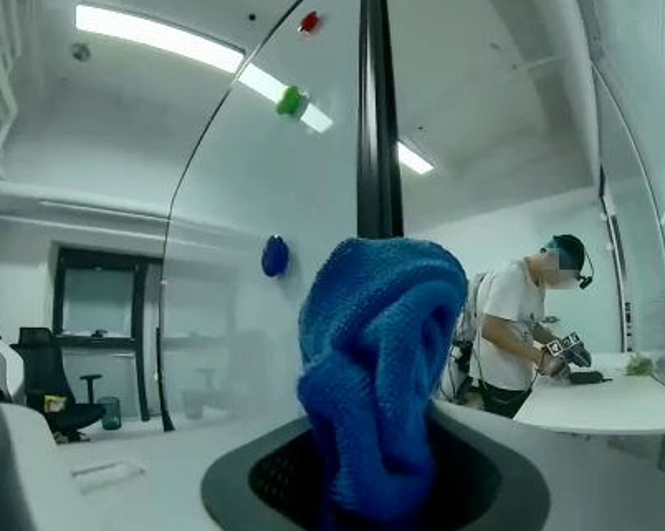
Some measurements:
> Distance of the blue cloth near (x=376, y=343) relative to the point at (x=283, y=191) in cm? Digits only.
16.8
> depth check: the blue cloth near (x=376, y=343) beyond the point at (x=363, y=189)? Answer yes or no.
No.
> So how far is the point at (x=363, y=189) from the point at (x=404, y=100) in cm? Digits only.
268.2
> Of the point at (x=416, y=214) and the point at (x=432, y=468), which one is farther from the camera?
point at (x=416, y=214)
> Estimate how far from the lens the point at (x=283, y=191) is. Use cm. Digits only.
20.9
